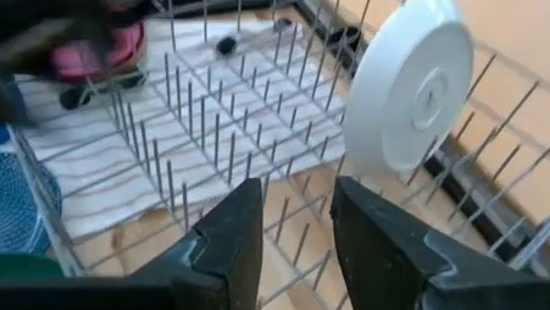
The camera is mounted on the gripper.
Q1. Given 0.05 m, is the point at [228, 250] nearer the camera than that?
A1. no

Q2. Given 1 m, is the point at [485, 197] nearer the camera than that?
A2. yes

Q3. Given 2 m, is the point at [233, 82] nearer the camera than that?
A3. yes

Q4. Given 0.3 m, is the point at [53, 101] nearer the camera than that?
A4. no

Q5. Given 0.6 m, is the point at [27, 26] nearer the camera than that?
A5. yes

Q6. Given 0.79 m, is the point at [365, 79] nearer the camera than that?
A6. yes

